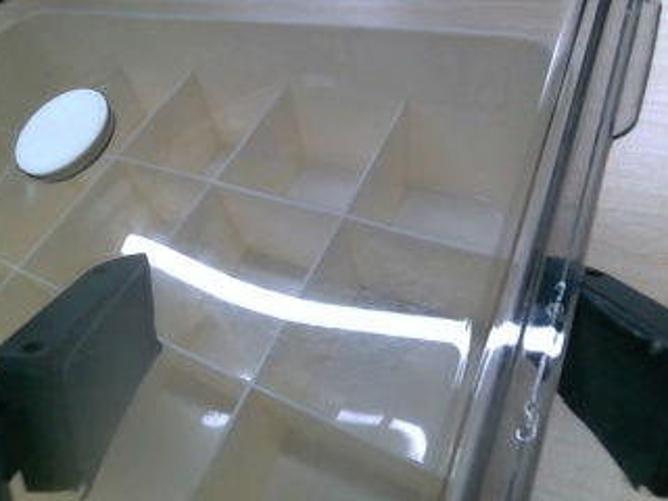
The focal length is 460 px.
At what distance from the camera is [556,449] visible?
0.153m

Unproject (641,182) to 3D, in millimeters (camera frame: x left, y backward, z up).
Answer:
(-133, -206, 29)

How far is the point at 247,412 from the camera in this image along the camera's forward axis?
5.08 inches

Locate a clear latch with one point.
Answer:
(635, 72)

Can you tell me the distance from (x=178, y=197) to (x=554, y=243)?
151 millimetres

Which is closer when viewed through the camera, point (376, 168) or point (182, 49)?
point (376, 168)

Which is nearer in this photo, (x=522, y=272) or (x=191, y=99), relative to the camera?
(x=522, y=272)

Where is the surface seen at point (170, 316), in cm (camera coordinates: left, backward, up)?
(6.5, -17.5, -2.6)

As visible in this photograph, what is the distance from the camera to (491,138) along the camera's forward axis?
7.22 inches

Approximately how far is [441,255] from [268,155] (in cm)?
9.6

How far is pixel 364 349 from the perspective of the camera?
7.07 inches

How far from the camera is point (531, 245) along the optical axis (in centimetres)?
10.5

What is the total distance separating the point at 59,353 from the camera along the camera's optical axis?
0.060m

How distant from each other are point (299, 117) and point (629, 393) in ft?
0.579

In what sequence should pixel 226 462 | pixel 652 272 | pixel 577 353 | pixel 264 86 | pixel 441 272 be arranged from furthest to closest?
pixel 264 86 → pixel 652 272 → pixel 441 272 → pixel 226 462 → pixel 577 353

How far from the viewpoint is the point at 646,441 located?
0.071 metres

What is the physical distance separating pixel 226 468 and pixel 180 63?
19.0 cm

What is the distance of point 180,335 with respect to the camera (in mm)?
185
